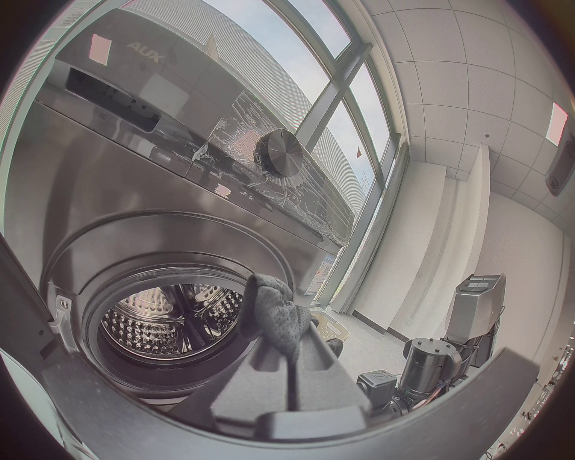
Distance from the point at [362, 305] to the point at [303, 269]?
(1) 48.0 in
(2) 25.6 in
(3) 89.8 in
3
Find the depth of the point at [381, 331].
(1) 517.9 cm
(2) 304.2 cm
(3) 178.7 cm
3
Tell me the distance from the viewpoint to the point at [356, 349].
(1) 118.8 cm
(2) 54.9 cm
1
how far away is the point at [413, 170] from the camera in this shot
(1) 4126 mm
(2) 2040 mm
2
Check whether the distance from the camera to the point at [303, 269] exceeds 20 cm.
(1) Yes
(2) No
1
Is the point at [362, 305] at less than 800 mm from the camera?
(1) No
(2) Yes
1
